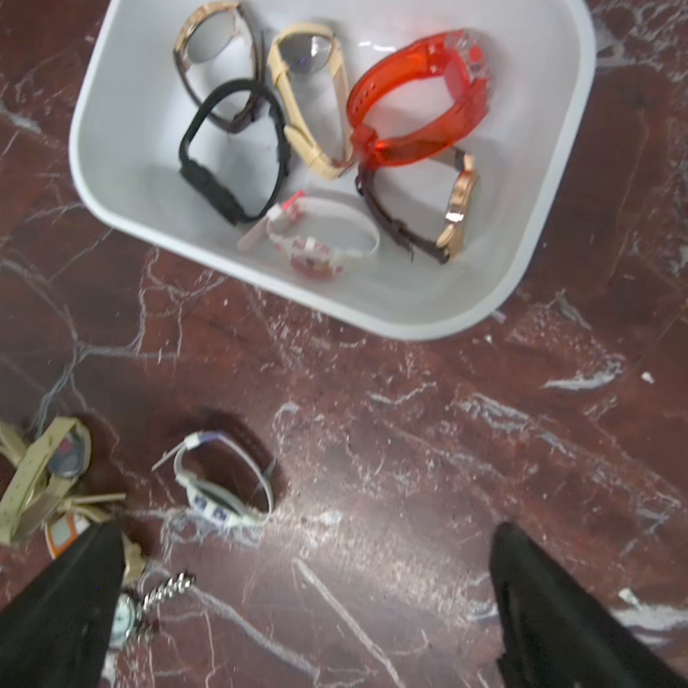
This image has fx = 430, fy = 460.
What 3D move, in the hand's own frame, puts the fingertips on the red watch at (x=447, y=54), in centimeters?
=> right by 7.8 cm / up by 9.4 cm / forward by 19.8 cm
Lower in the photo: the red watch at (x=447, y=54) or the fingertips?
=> the fingertips
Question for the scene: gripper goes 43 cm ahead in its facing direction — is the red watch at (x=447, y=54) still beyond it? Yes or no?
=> no
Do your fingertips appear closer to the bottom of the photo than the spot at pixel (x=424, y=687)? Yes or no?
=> no
